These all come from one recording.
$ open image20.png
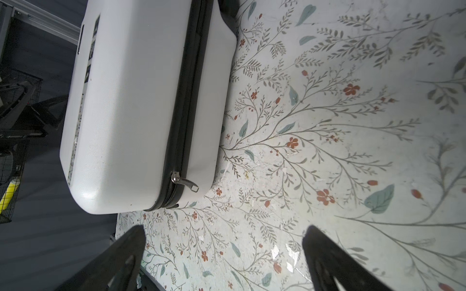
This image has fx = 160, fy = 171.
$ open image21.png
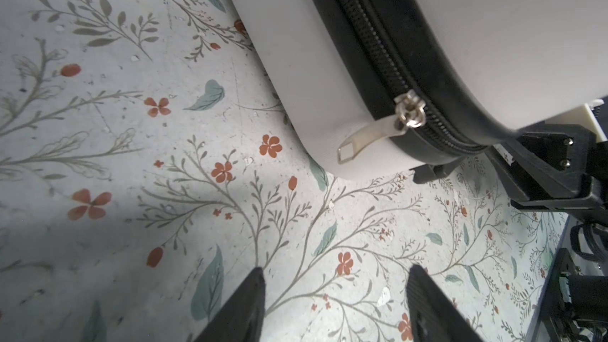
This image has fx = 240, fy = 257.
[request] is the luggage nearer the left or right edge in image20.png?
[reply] left
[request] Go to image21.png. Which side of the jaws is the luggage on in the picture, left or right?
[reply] right
